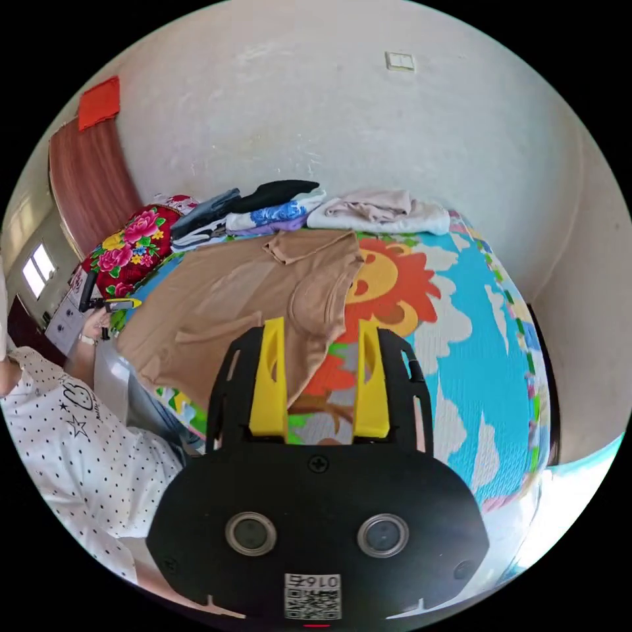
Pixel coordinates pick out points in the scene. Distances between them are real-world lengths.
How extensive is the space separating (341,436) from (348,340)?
0.157 metres

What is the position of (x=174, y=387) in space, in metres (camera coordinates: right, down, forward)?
(-0.307, 0.138, 0.311)

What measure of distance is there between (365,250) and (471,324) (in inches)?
13.61

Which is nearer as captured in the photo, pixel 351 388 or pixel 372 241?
pixel 351 388

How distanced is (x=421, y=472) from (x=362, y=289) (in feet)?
1.246

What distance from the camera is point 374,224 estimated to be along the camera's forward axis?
55.3cm

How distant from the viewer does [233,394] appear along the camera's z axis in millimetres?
69

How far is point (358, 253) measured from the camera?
494 millimetres

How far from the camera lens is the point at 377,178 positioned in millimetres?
726

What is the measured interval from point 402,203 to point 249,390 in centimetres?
66.0

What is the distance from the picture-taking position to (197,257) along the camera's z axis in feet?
2.438

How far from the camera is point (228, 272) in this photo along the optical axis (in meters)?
0.571

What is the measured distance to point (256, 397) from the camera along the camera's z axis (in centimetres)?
6.9

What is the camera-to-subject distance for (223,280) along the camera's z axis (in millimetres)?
540

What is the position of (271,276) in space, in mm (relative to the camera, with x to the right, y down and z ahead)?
(-133, -128, 499)

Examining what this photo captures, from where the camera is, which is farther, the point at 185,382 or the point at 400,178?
the point at 400,178

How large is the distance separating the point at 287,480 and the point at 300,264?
1.697 feet

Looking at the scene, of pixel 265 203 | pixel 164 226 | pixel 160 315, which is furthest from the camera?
pixel 164 226

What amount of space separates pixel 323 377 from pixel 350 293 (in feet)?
0.643

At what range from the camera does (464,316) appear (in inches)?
11.59

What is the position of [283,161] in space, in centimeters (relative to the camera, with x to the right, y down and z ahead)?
(-19.1, -85.5, 76.5)

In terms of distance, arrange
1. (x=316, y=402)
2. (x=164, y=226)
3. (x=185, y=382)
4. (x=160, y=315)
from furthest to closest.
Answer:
(x=164, y=226) > (x=160, y=315) > (x=185, y=382) > (x=316, y=402)

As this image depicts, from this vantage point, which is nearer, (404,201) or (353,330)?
(353,330)
